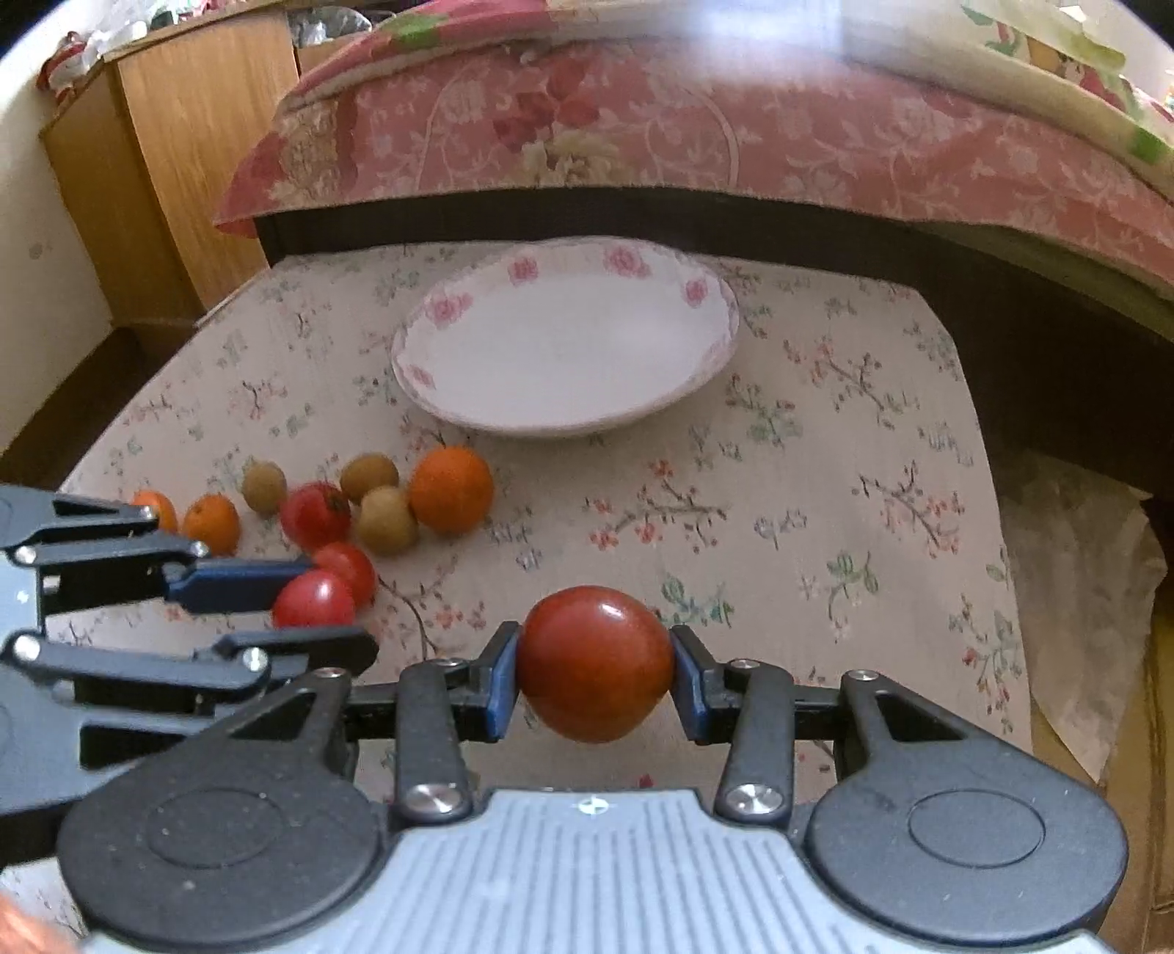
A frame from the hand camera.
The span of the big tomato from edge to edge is 3.4cm.
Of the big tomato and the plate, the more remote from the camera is the plate.
